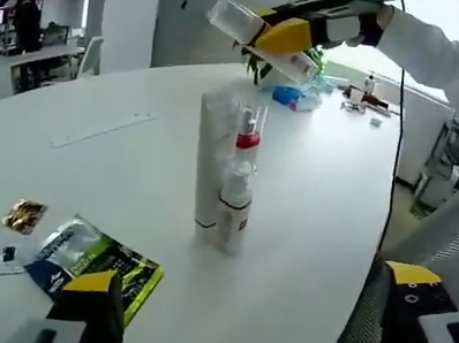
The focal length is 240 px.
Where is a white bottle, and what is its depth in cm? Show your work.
Position in the image: (235, 198)
Endpoints: (219, 204), (249, 208)
Size in pixels = sqrt((249 - 219)^2 + (208 - 204)^2) = 30 px
Actual size ≈ 3.1 cm
Distance = focal length * actual size / size in pixels = 240 * 3.1 / 30 = 24.8 cm
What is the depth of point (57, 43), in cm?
239.0
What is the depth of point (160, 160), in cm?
43.3
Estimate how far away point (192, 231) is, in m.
0.303
